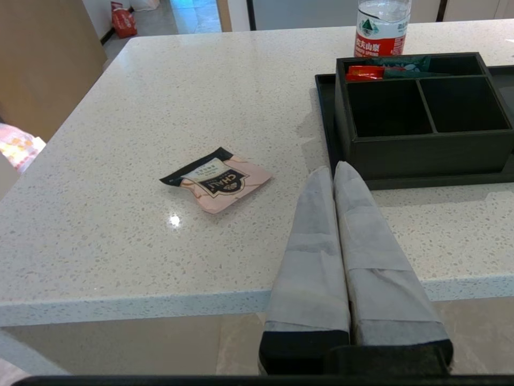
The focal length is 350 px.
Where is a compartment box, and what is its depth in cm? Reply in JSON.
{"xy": [424, 126], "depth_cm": 33.9}
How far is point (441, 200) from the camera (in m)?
0.356
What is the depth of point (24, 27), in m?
1.688
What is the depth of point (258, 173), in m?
0.389
